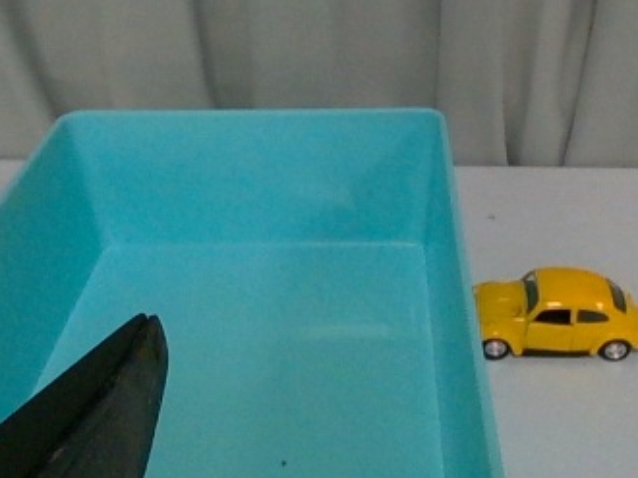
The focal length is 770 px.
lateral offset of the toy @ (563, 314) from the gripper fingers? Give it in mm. 86 millimetres right, more or less.
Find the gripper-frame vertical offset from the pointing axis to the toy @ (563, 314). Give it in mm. It's 220 millimetres down.
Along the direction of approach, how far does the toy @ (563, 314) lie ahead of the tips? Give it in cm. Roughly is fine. About 25 centimetres, forward only.
